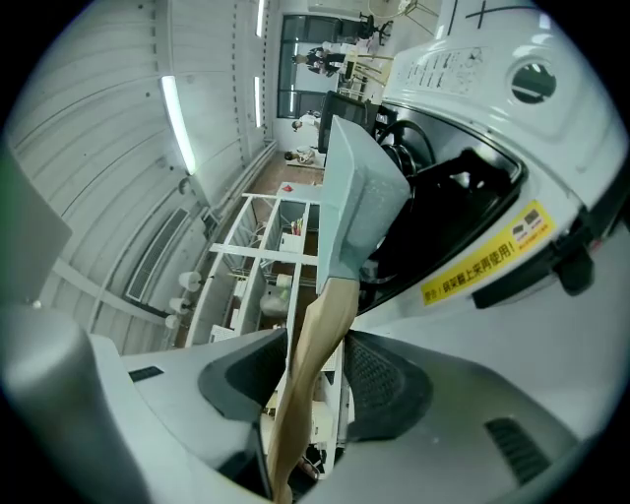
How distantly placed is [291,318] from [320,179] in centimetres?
352.0

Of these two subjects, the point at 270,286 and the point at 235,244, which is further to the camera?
the point at 235,244

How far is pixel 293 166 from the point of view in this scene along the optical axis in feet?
12.619

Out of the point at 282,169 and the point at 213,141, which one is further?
the point at 282,169

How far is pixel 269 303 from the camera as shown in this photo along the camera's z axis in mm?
1256

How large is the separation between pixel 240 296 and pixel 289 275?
94.3cm

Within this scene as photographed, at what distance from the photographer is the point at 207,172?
6.715 ft

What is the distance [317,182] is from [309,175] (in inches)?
15.28

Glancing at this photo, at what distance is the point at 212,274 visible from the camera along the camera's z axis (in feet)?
4.109

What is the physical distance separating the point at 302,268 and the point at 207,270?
4.804 ft

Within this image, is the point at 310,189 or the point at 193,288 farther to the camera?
the point at 310,189

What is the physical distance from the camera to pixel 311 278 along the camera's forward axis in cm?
202.6

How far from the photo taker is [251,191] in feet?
10.024

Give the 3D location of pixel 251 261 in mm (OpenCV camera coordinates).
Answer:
(-953, 52, 2102)

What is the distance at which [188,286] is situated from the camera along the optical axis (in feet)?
3.918

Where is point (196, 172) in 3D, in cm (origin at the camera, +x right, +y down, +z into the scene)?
(-169.1, -120.8, 159.7)

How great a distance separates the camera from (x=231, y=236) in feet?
5.057
